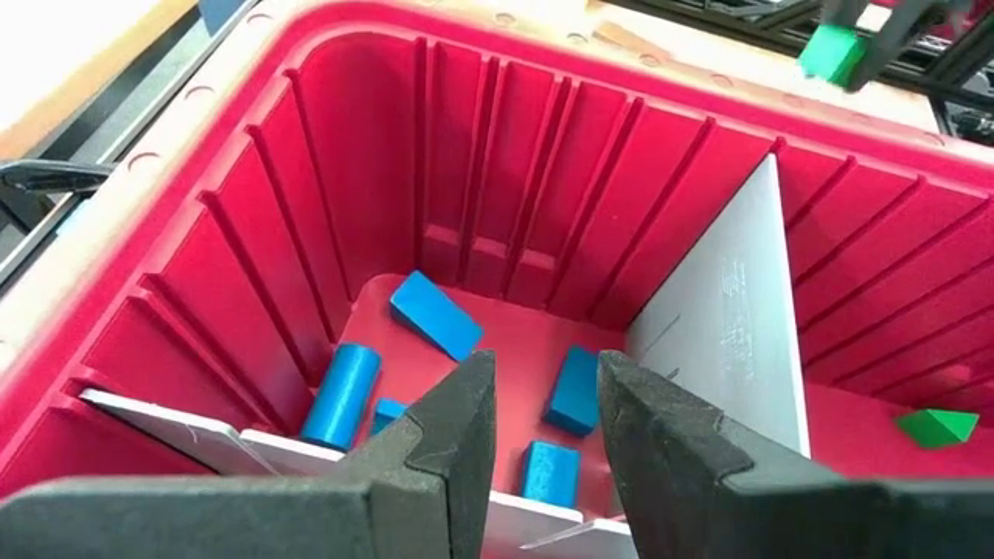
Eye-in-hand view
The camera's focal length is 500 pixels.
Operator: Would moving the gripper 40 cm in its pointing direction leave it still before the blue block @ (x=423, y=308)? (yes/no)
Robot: No.
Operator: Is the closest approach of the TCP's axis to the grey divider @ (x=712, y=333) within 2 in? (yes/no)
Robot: No.
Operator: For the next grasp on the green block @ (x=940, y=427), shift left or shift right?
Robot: Right.
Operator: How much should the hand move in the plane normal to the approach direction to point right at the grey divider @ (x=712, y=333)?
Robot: 0.087 m right, 0.046 m down.
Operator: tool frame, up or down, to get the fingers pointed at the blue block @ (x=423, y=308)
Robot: Down.
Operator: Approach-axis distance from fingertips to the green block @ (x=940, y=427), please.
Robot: Around 0.200 m.
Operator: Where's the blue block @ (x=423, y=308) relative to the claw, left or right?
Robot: Left.
